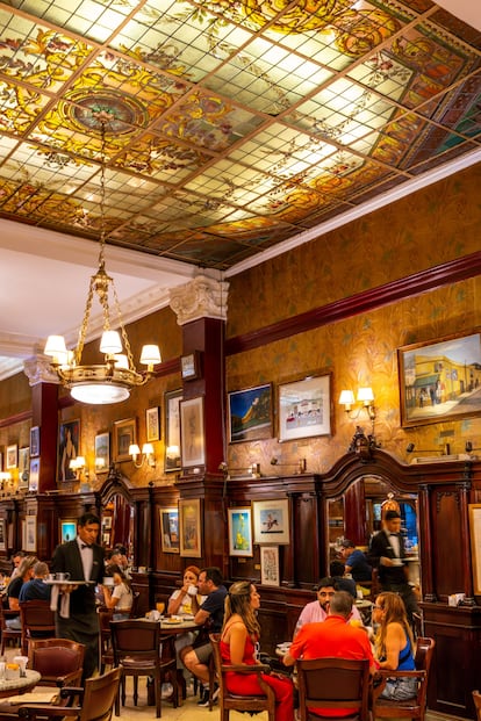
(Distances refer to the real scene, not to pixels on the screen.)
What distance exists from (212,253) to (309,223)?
1.71 m

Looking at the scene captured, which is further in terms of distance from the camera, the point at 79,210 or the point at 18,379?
the point at 18,379

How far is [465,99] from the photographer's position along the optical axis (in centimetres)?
706

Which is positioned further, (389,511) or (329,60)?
(389,511)

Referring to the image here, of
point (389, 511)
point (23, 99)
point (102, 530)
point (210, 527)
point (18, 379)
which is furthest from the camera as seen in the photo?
point (18, 379)

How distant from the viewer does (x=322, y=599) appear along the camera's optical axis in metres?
7.20

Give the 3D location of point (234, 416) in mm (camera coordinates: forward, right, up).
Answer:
(10938, -89, -776)

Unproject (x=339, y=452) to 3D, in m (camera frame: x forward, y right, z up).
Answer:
(9.15, 1.16, -1.07)

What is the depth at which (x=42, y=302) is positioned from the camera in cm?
1345

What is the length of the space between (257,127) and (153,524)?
6824mm

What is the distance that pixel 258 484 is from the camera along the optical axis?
33.3ft

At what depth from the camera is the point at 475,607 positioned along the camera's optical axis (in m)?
7.04

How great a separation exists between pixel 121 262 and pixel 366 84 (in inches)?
194

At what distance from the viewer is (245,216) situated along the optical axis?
969 centimetres

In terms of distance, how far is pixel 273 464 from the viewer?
1003 cm

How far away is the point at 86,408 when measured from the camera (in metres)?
15.0

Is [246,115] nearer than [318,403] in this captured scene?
Yes

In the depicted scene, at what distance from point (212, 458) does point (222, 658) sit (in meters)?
4.89

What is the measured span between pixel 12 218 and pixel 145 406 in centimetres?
439

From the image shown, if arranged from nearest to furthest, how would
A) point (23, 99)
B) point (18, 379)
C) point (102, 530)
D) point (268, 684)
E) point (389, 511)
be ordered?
point (268, 684)
point (23, 99)
point (389, 511)
point (102, 530)
point (18, 379)

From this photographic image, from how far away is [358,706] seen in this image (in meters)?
5.21

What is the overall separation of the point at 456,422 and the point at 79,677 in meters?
4.23

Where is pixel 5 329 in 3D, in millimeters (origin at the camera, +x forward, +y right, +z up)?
(15266, -4572, 610)
